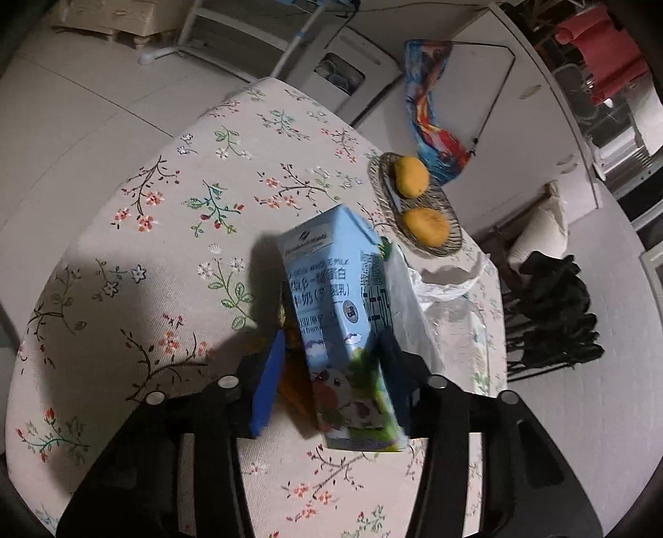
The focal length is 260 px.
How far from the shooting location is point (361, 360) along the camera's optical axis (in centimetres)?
10.1

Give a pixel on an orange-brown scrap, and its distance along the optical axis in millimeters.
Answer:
[292, 385], 125 millimeters

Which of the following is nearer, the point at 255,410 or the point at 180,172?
the point at 255,410

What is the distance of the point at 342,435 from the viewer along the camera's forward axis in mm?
102

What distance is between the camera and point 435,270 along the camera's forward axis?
0.273 meters

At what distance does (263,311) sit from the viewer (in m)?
0.142

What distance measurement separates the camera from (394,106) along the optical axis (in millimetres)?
871

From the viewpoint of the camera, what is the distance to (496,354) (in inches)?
11.75

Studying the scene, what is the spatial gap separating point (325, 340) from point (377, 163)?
24.7cm

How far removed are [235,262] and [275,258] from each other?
0.089ft

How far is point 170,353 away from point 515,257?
51.37 inches

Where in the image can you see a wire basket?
[454, 244]

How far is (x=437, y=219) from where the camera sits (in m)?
0.257

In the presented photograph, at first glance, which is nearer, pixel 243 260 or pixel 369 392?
pixel 369 392

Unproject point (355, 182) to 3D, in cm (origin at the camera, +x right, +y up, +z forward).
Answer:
(2.5, 8.5, 24.1)

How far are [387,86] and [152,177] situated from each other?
1026mm

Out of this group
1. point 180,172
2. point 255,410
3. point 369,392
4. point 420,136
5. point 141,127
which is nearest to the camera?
point 255,410

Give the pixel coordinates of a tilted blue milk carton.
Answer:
(332, 290)

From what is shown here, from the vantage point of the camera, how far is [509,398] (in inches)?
2.37

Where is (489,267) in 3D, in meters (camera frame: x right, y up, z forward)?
(0.282, 0.003, 0.392)

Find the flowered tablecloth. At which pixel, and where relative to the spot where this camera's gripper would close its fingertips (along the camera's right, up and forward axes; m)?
(166, 257), offset (-0.088, 0.041, -0.013)
